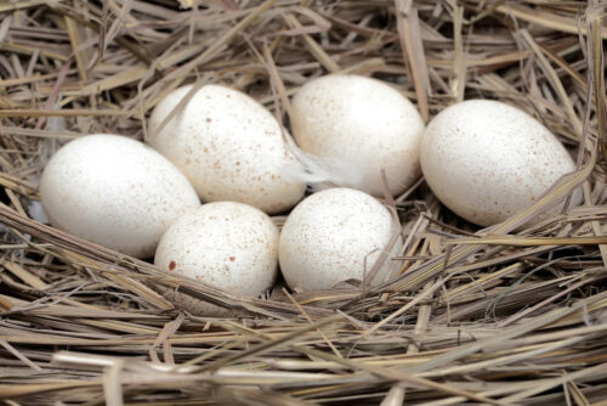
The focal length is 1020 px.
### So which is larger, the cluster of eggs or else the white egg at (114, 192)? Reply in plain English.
Taking the cluster of eggs and the white egg at (114, 192) at their real sizes, the bigger is the cluster of eggs.

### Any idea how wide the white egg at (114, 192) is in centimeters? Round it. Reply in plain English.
The estimated width of the white egg at (114, 192) is 4 centimetres.

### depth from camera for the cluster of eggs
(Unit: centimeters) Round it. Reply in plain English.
The camera's distance to the cluster of eggs comes out to 41 centimetres.

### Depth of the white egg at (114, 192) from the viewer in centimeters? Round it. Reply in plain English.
In this image, the depth of the white egg at (114, 192) is roughly 39 centimetres.

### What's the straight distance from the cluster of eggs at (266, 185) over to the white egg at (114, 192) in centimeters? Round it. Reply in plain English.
As the crow flies, the cluster of eggs at (266, 185) to the white egg at (114, 192) is 6 centimetres.

